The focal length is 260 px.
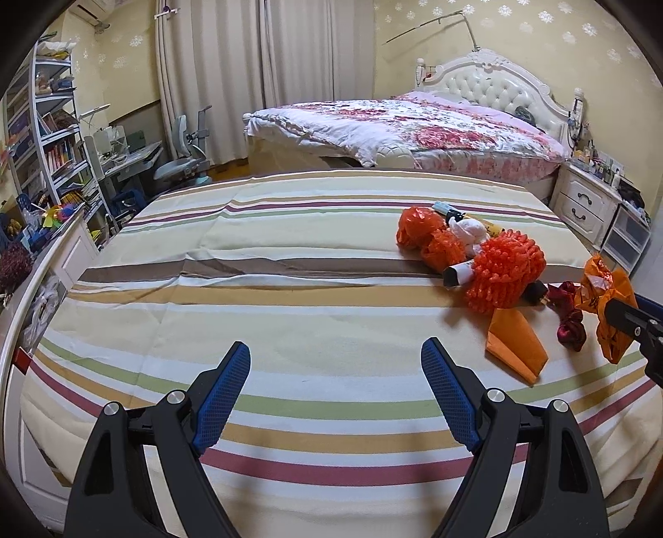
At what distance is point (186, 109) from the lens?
5.803ft

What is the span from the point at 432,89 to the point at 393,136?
2.400 m

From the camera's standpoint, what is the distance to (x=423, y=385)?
0.144m

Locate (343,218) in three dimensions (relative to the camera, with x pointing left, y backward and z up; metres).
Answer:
(-0.010, -0.292, 0.070)

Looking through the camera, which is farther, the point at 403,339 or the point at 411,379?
the point at 403,339

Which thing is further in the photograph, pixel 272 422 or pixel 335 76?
pixel 335 76

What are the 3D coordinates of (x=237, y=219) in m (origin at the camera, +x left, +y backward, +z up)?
(0.127, -0.307, 0.076)

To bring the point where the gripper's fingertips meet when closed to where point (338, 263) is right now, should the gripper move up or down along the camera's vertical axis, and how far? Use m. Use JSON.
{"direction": "up", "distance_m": 0.048}

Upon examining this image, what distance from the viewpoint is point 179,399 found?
0.066 meters

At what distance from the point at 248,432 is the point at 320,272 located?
0.473ft

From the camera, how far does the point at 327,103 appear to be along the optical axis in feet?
5.195

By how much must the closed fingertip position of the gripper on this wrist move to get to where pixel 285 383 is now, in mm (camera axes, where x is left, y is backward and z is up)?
(31, -19, -32)

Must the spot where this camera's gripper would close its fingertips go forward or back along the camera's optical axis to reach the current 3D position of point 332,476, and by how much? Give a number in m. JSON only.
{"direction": "back", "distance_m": 0.025}

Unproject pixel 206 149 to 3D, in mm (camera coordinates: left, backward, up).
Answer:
(1348, -2184, 1354)

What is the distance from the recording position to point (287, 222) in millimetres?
291

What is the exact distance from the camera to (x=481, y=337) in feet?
0.541

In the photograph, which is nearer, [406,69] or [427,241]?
[427,241]

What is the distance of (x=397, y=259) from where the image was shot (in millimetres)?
233

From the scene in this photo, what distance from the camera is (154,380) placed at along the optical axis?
144 millimetres

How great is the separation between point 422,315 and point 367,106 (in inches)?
55.30

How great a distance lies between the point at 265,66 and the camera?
1.830 meters

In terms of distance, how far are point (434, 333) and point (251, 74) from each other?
2843 millimetres

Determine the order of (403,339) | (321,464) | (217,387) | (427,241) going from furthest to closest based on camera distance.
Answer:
(427,241) > (403,339) > (321,464) > (217,387)

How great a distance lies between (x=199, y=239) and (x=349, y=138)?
0.532 meters

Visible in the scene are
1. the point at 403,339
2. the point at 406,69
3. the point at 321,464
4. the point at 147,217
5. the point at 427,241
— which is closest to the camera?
the point at 321,464

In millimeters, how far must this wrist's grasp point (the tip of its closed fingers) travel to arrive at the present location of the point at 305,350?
45
